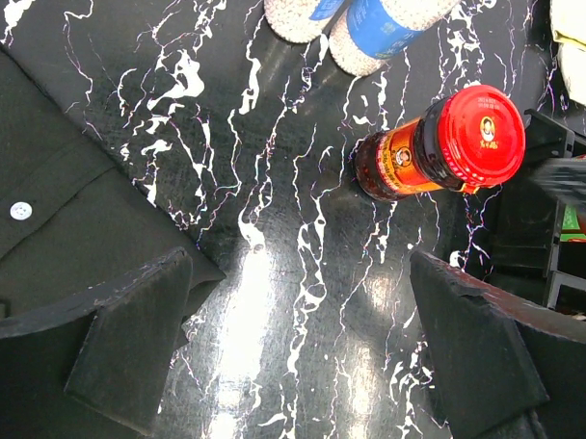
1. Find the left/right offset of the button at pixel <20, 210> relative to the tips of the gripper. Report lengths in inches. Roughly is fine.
left 7 in
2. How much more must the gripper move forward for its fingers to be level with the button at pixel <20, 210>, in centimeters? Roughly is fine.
approx. 7 cm
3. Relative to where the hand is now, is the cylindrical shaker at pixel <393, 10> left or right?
right
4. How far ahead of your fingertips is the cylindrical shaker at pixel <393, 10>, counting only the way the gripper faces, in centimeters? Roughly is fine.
approx. 20 cm
